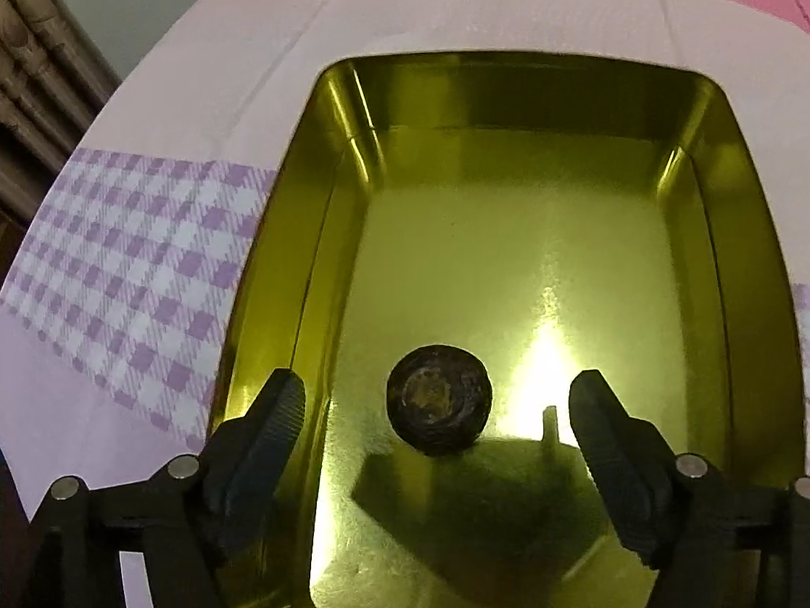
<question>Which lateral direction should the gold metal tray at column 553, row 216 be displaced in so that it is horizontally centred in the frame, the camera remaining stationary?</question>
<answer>left</answer>
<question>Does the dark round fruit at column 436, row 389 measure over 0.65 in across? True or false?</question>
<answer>true</answer>
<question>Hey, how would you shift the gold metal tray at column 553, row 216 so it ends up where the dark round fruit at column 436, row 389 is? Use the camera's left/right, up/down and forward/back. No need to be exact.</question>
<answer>2 in left / 2 in down / 2 in back</answer>
